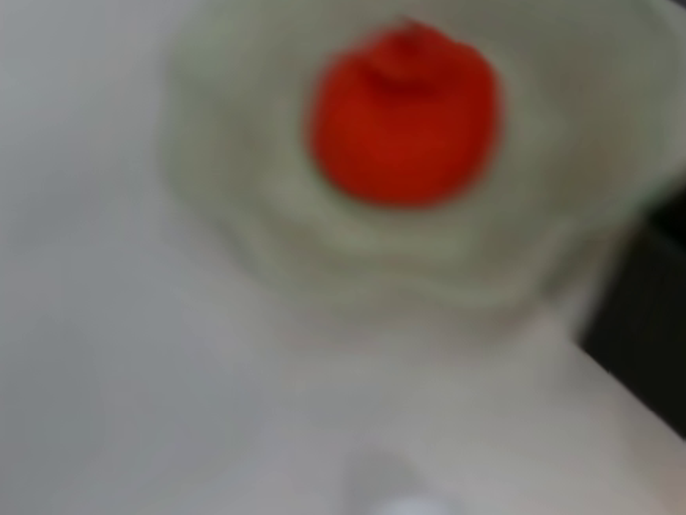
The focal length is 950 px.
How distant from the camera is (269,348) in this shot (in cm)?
40.4

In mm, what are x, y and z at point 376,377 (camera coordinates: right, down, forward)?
(14, 50, 396)

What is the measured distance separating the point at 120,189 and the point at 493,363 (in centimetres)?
19.4

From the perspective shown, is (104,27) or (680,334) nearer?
(680,334)

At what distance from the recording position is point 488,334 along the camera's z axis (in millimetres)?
402

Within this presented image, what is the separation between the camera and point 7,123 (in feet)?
1.57

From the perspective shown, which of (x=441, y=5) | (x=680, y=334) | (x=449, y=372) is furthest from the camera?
(x=441, y=5)

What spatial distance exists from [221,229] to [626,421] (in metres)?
0.19

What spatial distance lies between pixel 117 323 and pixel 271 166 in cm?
10.0

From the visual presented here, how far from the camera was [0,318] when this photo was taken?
1.386 ft

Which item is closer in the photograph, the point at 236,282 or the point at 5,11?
the point at 236,282

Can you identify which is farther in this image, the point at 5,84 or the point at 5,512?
the point at 5,84

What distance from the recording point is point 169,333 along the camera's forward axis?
0.41 meters

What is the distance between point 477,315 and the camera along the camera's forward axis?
40.7 centimetres

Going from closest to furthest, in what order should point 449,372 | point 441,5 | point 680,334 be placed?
point 680,334 → point 449,372 → point 441,5

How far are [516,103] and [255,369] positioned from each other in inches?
7.04

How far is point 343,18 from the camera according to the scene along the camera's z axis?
460 millimetres

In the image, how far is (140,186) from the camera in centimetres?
45.4

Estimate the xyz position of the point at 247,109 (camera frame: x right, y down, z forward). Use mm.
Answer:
(-44, -68, 437)

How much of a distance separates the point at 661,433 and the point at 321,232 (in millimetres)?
162

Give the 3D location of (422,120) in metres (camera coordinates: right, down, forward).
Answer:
(0.033, -0.057, 0.392)

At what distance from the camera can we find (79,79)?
489 millimetres

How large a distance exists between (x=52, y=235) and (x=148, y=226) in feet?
0.15
